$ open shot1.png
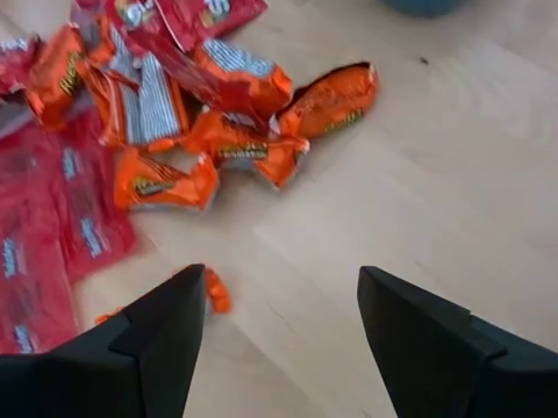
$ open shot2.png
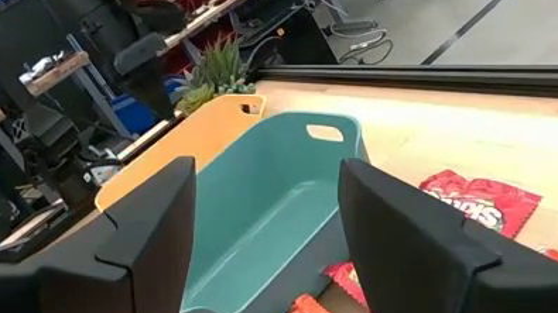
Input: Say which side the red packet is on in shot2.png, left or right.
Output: right
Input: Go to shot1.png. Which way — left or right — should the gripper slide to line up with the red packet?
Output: left
